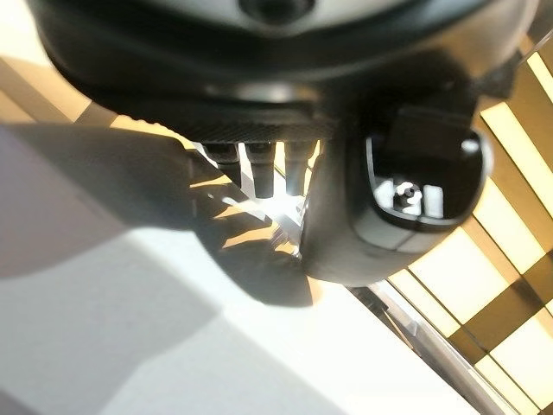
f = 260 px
<question>Please tell me the depth of point (244, 137) as seen from the camera. I need it in centimeters. Format: JSON</question>
<answer>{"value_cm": 7}</answer>
<question>Which of these two is further from the camera: point (251, 367), point (80, 394)? Format: JSON</question>
<answer>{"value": "point (251, 367)"}</answer>
<question>I'd like the distance from the camera to point (15, 142). I need it in centimeters. Format: JSON</question>
<answer>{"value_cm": 7}</answer>
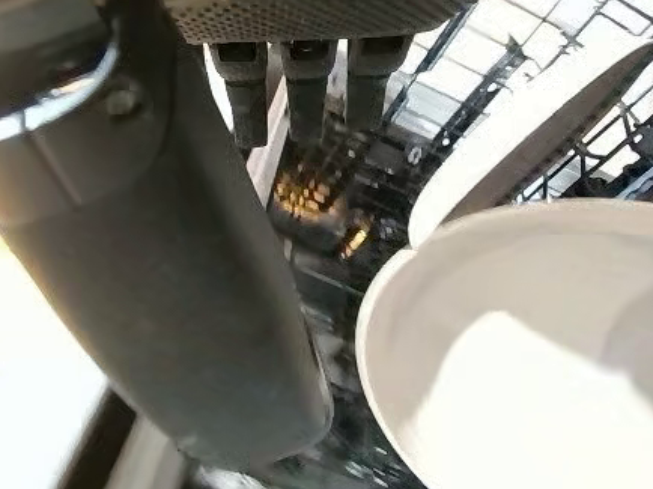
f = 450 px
<question>Please tell me the depth of point (220, 193) as seen from the camera. I need it in centimeters. Format: JSON</question>
<answer>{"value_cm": 6}</answer>
<question>Which of these two is further from the camera: point (423, 18), point (85, 24)? Format: JSON</question>
<answer>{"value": "point (423, 18)"}</answer>
<question>I'd like the distance from the camera to point (229, 294). I need it in centimeters. Format: JSON</question>
<answer>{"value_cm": 6}</answer>
